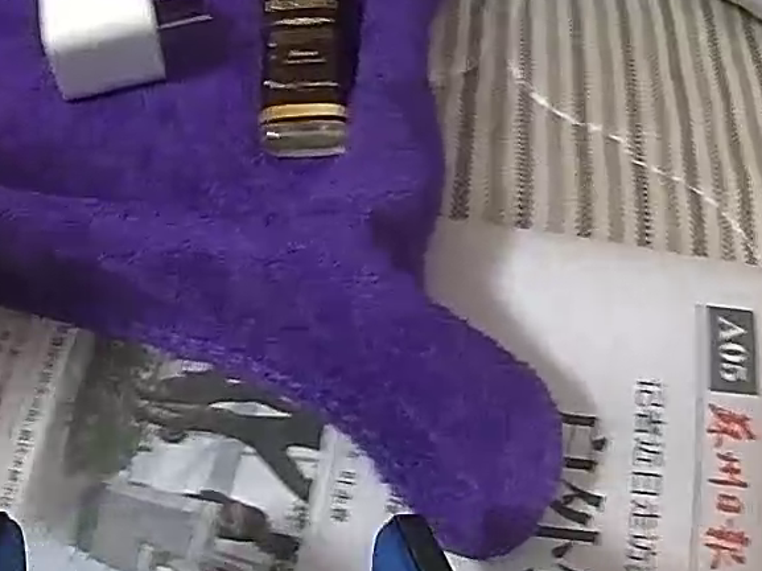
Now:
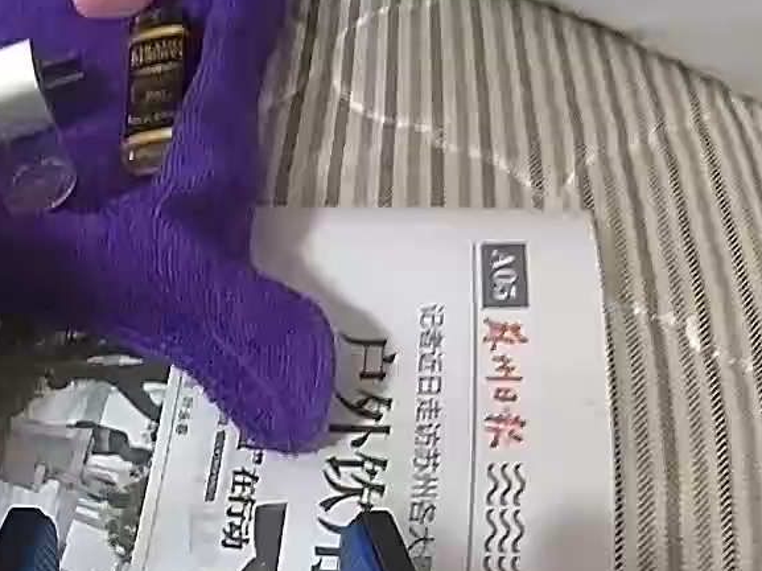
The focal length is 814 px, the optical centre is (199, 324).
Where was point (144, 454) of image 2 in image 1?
[289, 543]
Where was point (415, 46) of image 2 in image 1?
[599, 34]
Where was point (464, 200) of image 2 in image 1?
[672, 241]
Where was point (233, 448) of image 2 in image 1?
hidden
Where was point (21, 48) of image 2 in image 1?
out of view
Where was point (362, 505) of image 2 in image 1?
out of view
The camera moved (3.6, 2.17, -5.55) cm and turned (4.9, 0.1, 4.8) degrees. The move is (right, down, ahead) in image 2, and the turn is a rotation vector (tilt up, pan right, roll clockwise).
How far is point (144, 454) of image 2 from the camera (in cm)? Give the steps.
In image 1: (289, 543)
Lens distortion: small
With the camera's turn undone = (289, 543) rotated by (-4.9, -0.1, -4.8) degrees = (311, 611)
Disparity in x = 311 - 144 = 167 px
Pixels from centre = 311 - 199 = 112 px
Depth = (focal length * move right - pixels from centre * move ahead) / disparity = (814 * 3.6 - 112 * (-5.55)) / 167 = (2930.4 - (-621.6)) / 167 = 3552 / 167 = 21.3 cm
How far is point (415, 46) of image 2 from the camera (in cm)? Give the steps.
In image 1: (599, 34)
Lens distortion: too large to triangulate
Estimated depth: about 27.5 cm
